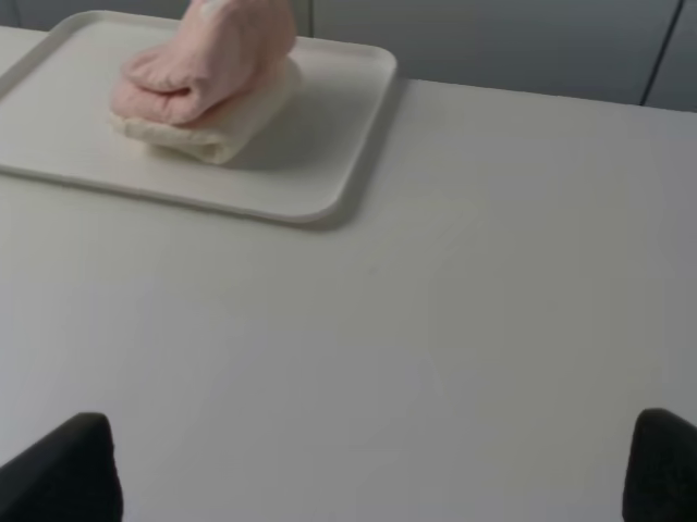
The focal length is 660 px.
Operator: Could you figure out which of pixel x=585, y=91 and the tray at x=327, y=164 is farther away?
Robot: Looks like pixel x=585, y=91.
Operator: Can you tell how far the pink towel at x=212, y=60 is from the camera? No need to be exact.
Robot: Roughly 52cm.
Operator: i need the depth for the cream towel at x=222, y=131
No need to be exact.
Robot: Somewhere near 55cm.
